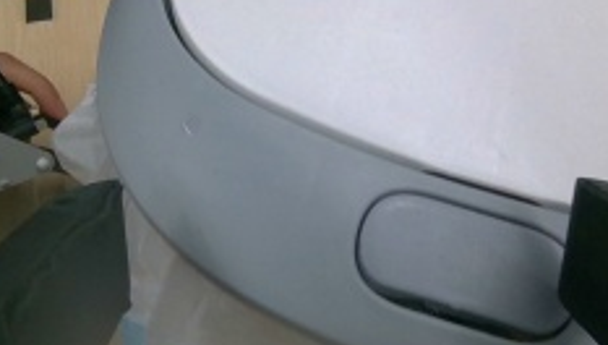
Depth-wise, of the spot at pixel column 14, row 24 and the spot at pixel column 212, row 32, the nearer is the spot at pixel column 212, row 32.
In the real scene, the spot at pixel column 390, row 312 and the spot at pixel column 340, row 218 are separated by 1.9 cm, point to point.
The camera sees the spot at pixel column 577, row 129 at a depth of 12.0 cm.
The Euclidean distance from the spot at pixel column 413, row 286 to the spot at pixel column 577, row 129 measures 5.1 cm.
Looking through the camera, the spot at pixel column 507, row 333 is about 10.1 cm away.
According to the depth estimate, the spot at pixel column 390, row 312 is 10.1 cm from the camera.
